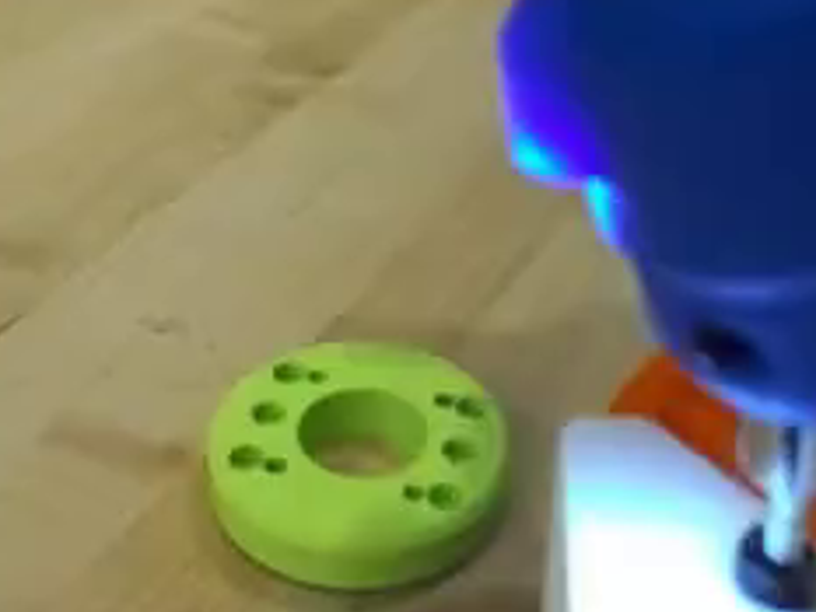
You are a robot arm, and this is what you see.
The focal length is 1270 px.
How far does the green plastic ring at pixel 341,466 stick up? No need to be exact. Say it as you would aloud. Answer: two centimetres
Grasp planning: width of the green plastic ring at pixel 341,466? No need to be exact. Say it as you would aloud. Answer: eight centimetres
